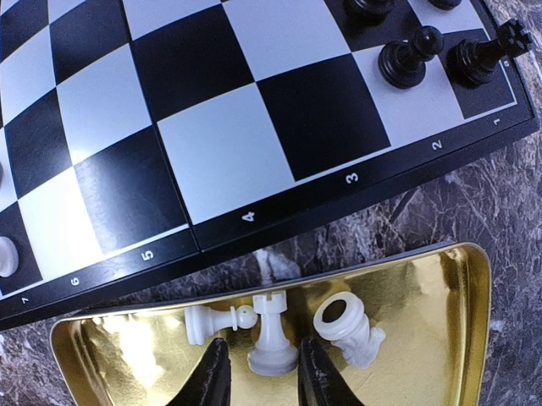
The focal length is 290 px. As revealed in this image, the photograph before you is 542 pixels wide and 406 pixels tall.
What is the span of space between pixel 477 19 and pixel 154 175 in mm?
133

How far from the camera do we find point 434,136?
0.080 m

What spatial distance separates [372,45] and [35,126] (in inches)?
4.71

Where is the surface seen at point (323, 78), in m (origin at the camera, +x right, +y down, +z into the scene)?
(0.018, -0.037, 0.079)

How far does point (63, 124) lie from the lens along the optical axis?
0.265ft

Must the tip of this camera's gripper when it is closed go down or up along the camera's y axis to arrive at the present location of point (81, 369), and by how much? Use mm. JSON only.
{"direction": "down", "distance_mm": 21}

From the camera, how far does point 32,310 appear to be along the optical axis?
0.084 m

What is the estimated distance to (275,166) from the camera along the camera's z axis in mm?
81

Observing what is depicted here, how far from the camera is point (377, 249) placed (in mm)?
98

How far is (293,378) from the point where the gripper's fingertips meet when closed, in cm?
2.0

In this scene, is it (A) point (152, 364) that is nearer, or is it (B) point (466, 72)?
(B) point (466, 72)

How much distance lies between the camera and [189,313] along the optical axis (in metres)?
0.086

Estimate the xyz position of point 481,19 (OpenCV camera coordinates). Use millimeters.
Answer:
(87, -74, 77)

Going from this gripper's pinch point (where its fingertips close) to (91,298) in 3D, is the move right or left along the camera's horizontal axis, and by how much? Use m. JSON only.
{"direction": "left", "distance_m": 0.059}

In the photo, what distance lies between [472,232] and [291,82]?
0.092 m

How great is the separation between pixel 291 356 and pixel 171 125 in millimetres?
83

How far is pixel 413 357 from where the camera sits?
0.098 meters

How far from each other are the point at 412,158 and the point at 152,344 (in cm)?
11.4

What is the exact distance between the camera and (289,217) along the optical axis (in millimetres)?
82

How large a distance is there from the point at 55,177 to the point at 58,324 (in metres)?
0.056

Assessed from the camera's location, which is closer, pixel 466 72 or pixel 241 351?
pixel 466 72

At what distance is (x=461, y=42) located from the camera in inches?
2.92

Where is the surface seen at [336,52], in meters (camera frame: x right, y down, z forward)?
(0.022, -0.046, 0.079)

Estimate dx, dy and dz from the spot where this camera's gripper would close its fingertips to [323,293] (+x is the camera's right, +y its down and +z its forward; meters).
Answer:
(0.020, -0.021, 0.002)
